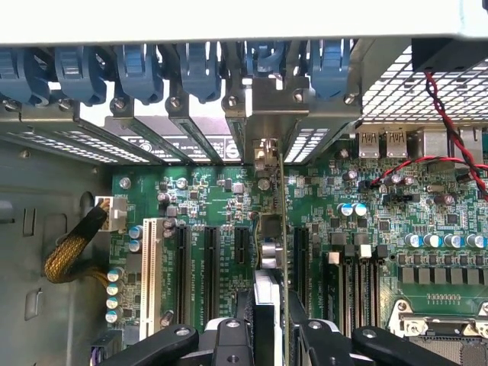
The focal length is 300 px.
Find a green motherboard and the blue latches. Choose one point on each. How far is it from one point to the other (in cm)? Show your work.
Green motherboard: pixel (214, 190), depth ≈ 21.5 cm
Blue latches: pixel (198, 68), depth ≈ 9.3 cm
Difference across the image ≈ 4.0 cm
Depth difference = 21.5 - 9.3 = 12.2 cm
Distance = √(difference across the image² + depth difference²) = √(4.0² + 12.2²) = 12.8 cm
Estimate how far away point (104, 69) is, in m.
0.103
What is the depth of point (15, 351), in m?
0.143
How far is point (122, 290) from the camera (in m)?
0.210
